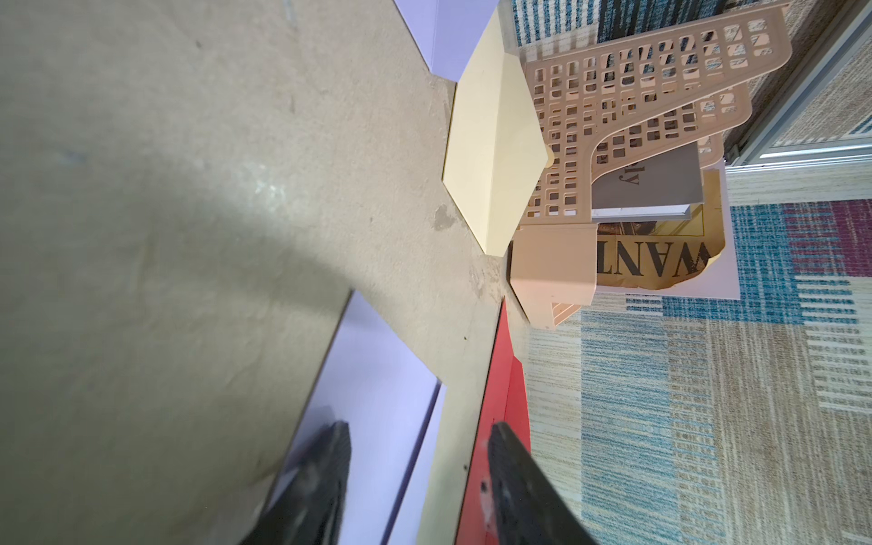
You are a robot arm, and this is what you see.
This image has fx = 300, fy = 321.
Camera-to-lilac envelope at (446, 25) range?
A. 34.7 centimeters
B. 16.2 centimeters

B

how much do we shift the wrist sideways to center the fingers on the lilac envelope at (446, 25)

Right: 1.3 centimeters.

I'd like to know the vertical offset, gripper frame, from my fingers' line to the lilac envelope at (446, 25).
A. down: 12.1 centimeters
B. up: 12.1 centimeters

B

